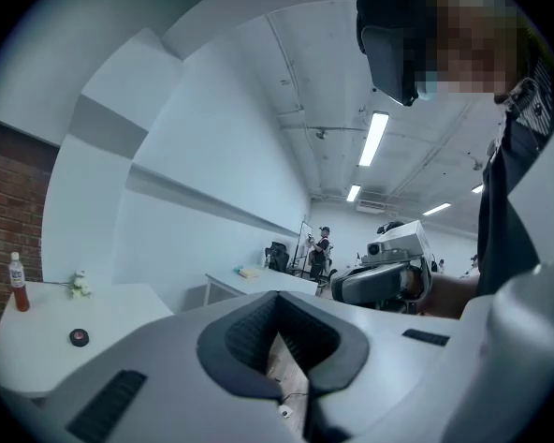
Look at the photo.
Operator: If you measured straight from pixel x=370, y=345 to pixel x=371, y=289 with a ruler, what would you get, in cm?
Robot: About 8.7 cm
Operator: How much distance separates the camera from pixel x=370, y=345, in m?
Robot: About 0.041 m
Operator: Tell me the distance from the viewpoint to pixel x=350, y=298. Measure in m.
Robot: About 0.112 m
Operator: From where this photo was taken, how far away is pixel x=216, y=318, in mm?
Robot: About 63 mm
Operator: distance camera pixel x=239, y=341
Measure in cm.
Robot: About 6.2 cm
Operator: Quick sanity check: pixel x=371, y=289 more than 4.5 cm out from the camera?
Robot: Yes
